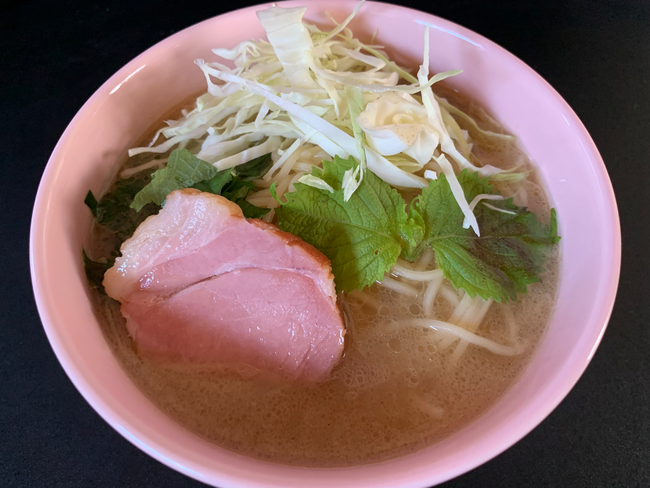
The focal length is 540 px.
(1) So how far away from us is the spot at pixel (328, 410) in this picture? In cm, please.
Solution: 17.6
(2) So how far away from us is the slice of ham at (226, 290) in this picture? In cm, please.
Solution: 18.6
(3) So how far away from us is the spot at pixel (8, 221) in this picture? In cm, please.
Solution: 23.1
